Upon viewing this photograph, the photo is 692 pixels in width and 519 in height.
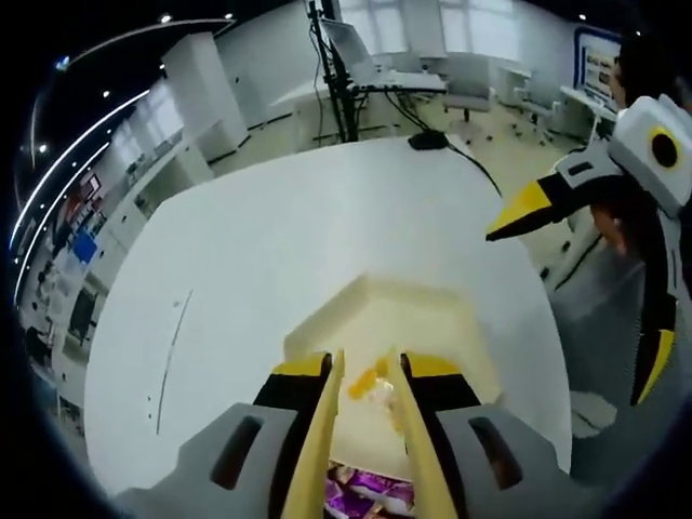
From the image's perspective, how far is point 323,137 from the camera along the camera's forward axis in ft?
6.959

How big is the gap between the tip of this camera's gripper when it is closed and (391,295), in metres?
0.137

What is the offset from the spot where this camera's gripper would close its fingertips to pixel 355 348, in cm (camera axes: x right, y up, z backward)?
(-0.6, -5.1, -11.1)

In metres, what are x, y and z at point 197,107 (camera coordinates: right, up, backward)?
(-2.828, 2.525, -2.474)

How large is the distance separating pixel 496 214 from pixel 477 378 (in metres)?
0.260

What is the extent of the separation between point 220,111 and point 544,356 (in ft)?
14.556

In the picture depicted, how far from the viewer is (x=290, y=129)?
10.606ft

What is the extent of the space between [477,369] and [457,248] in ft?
0.554

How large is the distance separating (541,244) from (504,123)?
2176 mm

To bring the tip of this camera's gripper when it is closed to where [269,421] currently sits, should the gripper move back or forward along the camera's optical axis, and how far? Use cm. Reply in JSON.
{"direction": "back", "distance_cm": 7.2}

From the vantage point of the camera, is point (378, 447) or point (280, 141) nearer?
point (378, 447)

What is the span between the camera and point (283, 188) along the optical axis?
1.583 feet

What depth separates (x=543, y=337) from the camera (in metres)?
0.195

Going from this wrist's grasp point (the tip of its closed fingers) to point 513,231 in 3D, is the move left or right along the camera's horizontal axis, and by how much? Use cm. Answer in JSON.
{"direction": "right", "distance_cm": 9.3}

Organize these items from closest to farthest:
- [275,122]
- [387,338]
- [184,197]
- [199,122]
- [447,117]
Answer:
[387,338] < [184,197] < [447,117] < [199,122] < [275,122]

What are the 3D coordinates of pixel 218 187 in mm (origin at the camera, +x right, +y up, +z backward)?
(-456, 216, -594)

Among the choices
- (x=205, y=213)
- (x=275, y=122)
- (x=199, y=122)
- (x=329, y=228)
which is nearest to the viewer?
(x=329, y=228)

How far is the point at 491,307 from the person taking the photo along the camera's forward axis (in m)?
0.237

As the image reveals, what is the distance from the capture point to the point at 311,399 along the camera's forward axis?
6.8 centimetres

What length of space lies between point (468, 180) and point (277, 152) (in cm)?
284.1

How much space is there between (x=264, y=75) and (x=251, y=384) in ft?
15.717

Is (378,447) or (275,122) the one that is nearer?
(378,447)

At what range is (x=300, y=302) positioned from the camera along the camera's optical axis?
0.290 meters

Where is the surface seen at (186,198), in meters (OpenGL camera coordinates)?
(-0.648, 0.211, -0.632)

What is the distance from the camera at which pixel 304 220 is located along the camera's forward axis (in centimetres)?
39.5

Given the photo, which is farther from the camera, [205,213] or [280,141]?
[280,141]

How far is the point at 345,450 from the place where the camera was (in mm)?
162
